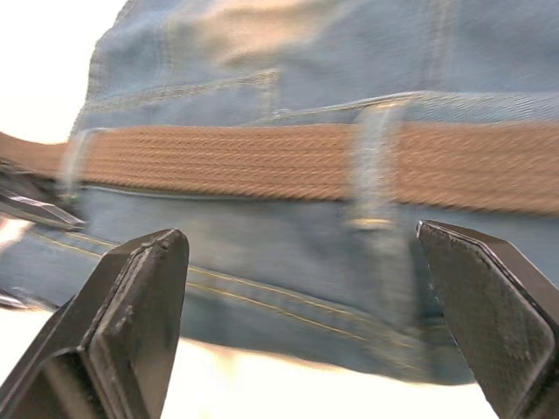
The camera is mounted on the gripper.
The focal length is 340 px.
> what's the real distance the belt at <236, 161> to pixel <64, 257>
[A] 5.5 cm [B] 10.2 cm
[B]
> what's the real distance pixel <40, 231> to pixel <425, 373>
[A] 11.4 cm [B] 7.0 cm [C] 18.5 cm
[C]
> what's the real distance pixel <419, 163> to pixel <413, 20>
[A] 5.8 cm [B] 12.7 cm [C] 27.8 cm
[A]
> what's the real distance pixel <458, 157> to pixel <175, 323>
[A] 32.9 cm [B] 21.4 cm [C] 13.9 cm [D] 9.1 cm
[D]
> What distance separates pixel <458, 157> from the camera?
[A] 5.9 cm [B] 10.1 cm
[B]
> Quick sanity check: the belt at <236, 161> more than 7 cm out from the camera?
[A] No [B] Yes
[B]
> What's the additional depth of pixel <40, 231> compared with pixel <419, 163>?
[A] 16.1 cm [B] 10.7 cm [C] 7.1 cm
[C]
> From this vantage point, how far off is pixel <425, 373>?
[A] 2.9 cm [B] 5.3 cm [C] 17.7 cm [D] 9.7 cm
[D]
